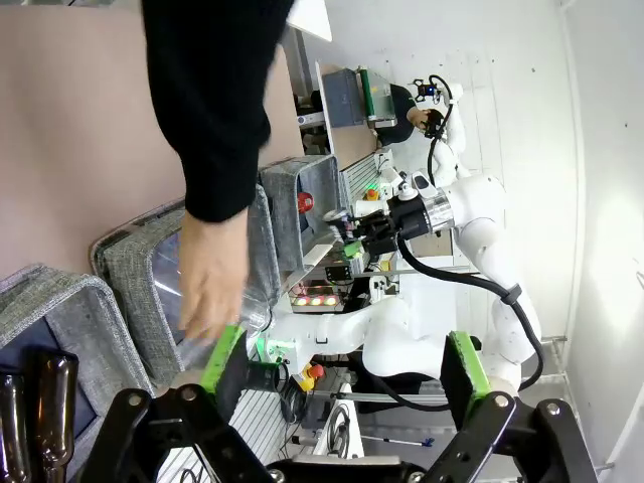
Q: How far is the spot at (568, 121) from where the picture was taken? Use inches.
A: About 112.7 in
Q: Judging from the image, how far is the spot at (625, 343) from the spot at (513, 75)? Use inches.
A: About 105.4 in
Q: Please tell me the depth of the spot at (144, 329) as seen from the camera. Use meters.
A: About 0.383 m
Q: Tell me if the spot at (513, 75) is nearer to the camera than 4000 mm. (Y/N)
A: Y
